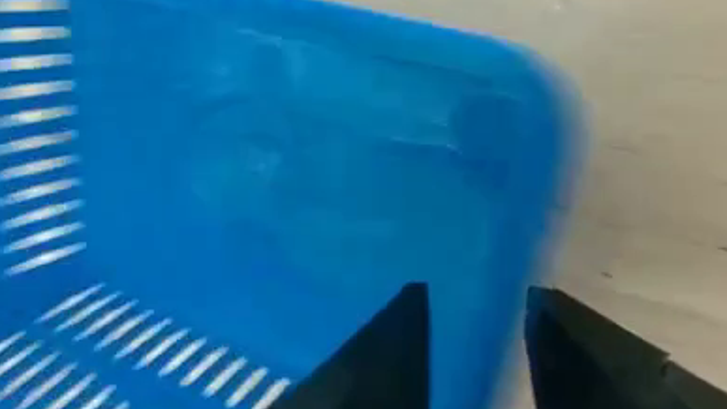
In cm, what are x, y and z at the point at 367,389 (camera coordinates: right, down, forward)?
(0.1, 2.0, 6.7)

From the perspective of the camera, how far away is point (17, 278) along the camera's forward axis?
0.172 m

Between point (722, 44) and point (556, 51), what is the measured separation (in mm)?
28

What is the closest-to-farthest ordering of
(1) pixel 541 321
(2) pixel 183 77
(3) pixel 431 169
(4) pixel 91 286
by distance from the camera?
(1) pixel 541 321 < (3) pixel 431 169 < (2) pixel 183 77 < (4) pixel 91 286

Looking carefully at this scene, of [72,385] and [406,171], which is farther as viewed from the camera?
[72,385]

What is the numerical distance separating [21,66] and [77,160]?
27mm

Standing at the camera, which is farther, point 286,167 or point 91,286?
point 91,286

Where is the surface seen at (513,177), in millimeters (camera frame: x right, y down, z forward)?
(30, -5, 117)

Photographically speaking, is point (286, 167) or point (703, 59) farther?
point (286, 167)

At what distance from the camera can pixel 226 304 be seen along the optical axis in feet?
0.538

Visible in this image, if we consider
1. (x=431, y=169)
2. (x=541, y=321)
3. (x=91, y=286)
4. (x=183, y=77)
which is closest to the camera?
(x=541, y=321)

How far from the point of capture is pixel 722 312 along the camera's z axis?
0.353 ft

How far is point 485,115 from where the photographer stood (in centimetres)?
11.6

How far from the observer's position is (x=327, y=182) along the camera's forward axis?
5.44 inches

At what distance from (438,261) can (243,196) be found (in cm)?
5.2

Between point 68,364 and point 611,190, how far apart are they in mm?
138

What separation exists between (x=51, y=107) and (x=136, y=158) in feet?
0.078

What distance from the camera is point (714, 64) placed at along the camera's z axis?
0.097 meters

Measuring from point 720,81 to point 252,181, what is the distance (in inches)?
4.01

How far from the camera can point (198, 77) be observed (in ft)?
0.483

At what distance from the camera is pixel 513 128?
0.376 feet

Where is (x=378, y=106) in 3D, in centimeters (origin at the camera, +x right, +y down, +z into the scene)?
(0.3, -2.0, 12.7)

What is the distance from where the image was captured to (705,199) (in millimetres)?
104
